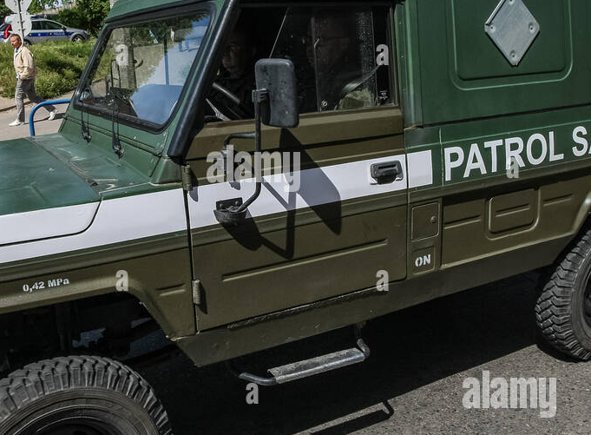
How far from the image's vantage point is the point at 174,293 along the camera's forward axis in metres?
3.03

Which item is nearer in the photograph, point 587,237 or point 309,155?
point 309,155

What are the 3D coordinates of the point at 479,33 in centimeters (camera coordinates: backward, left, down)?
(-370, -95, -95)

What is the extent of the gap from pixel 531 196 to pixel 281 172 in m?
1.67

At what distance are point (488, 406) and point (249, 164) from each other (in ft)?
6.91

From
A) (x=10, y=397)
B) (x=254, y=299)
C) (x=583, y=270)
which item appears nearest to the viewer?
(x=10, y=397)

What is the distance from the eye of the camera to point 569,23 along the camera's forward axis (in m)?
4.05

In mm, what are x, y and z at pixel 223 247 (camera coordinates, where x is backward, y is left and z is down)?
(-3109, 322, 131)

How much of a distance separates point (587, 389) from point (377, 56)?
7.74ft

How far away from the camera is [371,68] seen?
137 inches

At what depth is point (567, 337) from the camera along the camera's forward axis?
442 centimetres

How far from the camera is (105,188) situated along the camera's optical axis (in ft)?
9.76

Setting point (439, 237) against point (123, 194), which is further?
point (439, 237)

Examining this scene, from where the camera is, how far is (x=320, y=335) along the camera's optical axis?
4.88 m

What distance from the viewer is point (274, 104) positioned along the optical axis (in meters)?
2.84

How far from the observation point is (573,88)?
4098 mm

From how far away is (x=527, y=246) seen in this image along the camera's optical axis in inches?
163

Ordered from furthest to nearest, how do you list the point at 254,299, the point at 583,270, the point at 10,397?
1. the point at 583,270
2. the point at 254,299
3. the point at 10,397

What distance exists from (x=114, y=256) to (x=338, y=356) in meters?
1.22

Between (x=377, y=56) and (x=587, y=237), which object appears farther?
(x=587, y=237)

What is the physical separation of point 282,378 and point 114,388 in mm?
770

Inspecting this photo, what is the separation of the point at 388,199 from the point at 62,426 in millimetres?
1828

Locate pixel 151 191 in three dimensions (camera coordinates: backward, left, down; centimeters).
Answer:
(-293, 61, -11)
